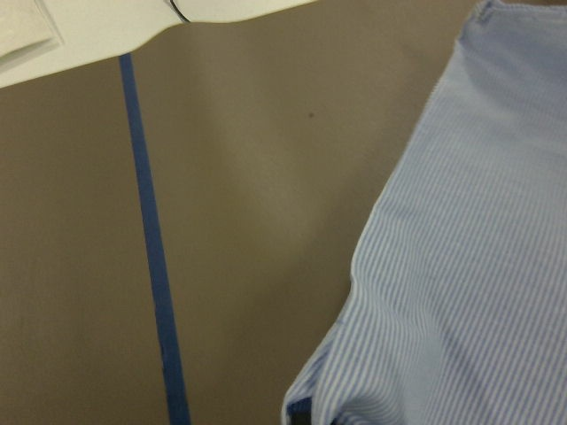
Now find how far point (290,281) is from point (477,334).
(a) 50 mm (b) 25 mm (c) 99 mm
c

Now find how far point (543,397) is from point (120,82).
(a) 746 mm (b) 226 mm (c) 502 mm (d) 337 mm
d

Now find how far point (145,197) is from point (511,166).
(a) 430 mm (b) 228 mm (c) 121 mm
b

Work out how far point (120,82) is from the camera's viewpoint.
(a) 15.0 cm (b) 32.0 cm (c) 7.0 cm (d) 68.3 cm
b

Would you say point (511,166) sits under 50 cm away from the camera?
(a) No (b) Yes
b

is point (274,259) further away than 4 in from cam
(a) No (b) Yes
b

